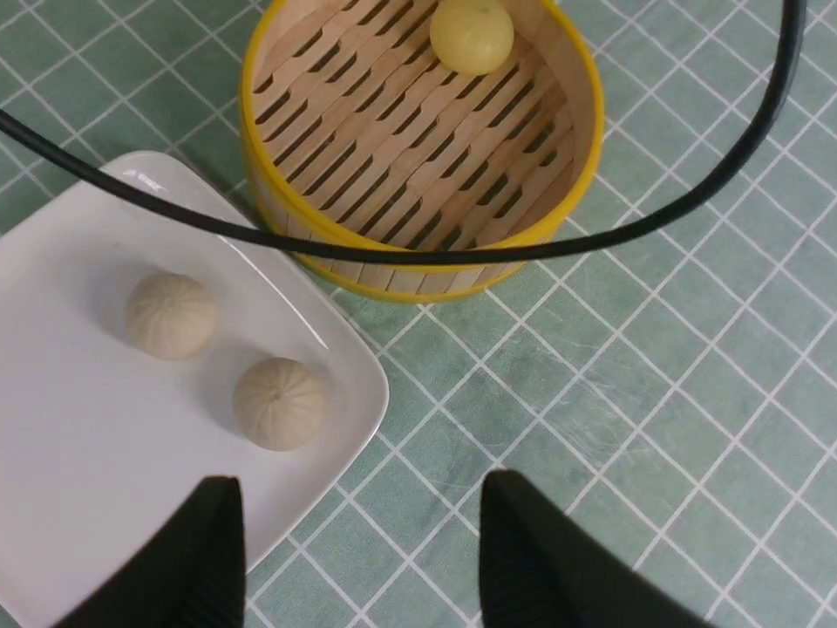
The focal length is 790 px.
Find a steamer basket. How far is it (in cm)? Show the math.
Location: (410, 155)
Edges: (242, 125), (602, 125)
Size in the image = 602 − 242 = 360 px
Real size ≈ 22.0 cm
Distance from the camera = focal length × real size ÷ size in the image = 790 × 22.0 ÷ 360 = 48.3 cm
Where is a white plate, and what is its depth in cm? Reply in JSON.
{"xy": [50, 437], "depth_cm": 45.8}
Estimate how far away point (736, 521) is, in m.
0.479
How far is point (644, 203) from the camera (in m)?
0.547
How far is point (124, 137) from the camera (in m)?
0.530
